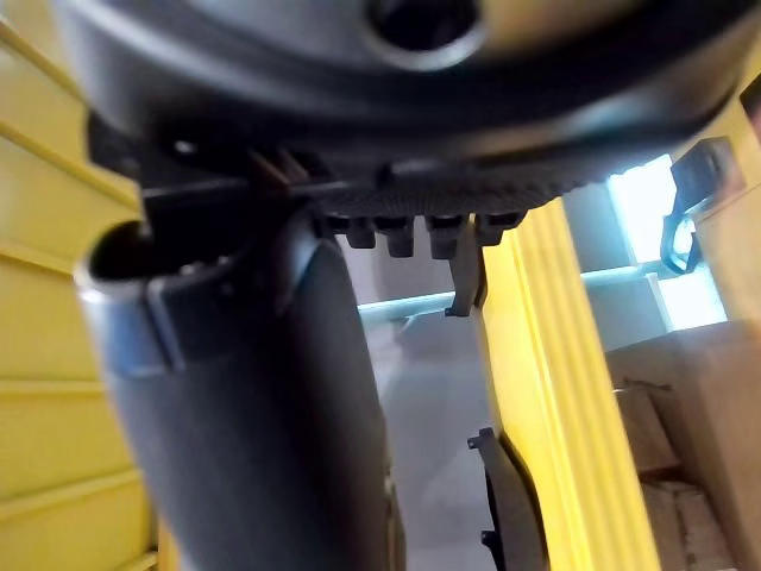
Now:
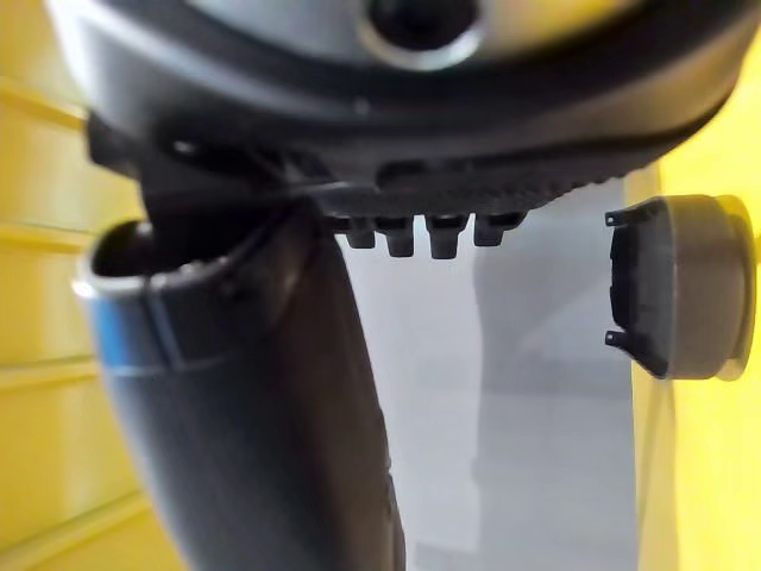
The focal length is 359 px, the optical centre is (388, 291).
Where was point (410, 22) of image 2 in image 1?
on the gripper
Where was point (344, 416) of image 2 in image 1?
on the gripper
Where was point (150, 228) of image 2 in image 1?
on the gripper
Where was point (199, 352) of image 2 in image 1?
on the gripper
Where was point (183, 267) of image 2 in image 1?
on the gripper
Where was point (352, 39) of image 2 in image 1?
moved
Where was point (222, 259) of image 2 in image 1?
on the gripper
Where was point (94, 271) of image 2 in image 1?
on the gripper
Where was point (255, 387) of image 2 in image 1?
on the gripper
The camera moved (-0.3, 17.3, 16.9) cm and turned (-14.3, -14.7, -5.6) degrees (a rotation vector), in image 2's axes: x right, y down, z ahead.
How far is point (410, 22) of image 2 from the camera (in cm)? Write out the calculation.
In image 1: it moves with the camera, so can't triangulate
Estimated depth ~ 4.8 cm
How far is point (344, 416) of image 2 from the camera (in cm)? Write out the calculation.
In image 1: it moves with the camera, so can't triangulate
Estimated depth ~ 6.0 cm
